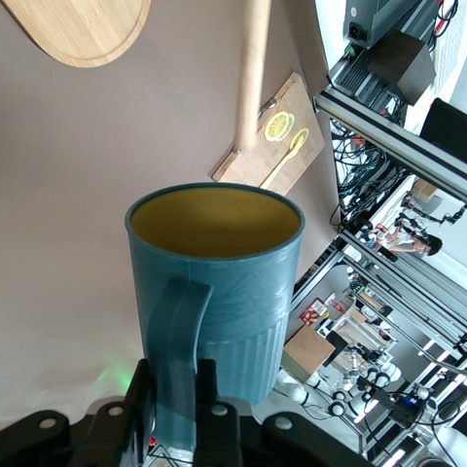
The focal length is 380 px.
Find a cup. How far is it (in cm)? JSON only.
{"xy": [214, 247], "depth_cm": 20.7}
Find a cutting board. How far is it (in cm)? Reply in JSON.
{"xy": [83, 33], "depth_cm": 35.6}
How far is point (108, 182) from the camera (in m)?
0.52
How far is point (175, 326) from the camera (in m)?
0.12
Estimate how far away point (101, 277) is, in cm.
66.3
